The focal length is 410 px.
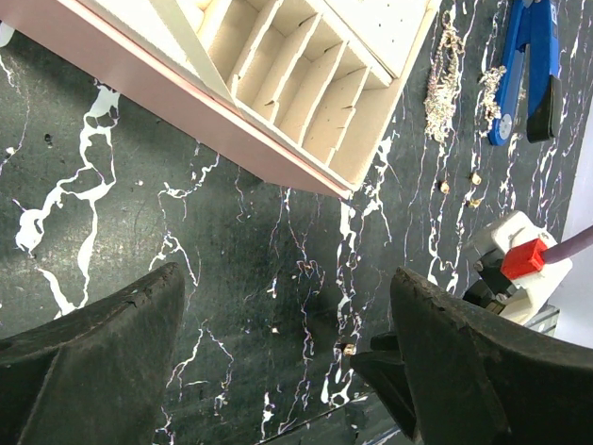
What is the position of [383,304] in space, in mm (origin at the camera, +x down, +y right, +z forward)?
(79, 84, 393)

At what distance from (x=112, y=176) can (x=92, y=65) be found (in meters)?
0.058

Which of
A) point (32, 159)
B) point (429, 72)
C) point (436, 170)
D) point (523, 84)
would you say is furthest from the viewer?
point (523, 84)

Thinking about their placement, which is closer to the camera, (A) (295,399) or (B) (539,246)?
(B) (539,246)

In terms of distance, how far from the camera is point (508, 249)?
218 mm

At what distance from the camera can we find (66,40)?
0.524 ft

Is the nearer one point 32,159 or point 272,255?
point 32,159

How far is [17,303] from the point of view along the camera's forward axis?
0.647 feet

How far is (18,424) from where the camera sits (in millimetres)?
60

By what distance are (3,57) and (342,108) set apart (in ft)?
0.515

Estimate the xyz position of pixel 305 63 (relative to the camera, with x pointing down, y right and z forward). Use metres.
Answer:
(-0.083, 0.005, 0.213)

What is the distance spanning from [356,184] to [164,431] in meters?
0.205

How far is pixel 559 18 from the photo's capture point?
0.509 meters

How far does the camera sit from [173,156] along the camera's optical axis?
0.233 metres

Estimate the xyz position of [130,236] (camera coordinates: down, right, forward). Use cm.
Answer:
(0.8, -9.3, 22.7)

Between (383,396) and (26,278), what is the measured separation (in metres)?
0.251

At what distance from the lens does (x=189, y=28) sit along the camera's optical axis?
0.110 m

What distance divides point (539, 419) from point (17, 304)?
0.222 m

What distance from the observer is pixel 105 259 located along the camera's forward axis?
0.723 feet

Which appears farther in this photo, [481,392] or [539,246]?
[539,246]

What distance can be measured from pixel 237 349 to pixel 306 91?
0.608 feet

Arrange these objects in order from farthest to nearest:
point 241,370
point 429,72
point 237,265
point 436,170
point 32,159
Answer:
point 436,170
point 429,72
point 241,370
point 237,265
point 32,159

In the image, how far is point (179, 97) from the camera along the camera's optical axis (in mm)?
165
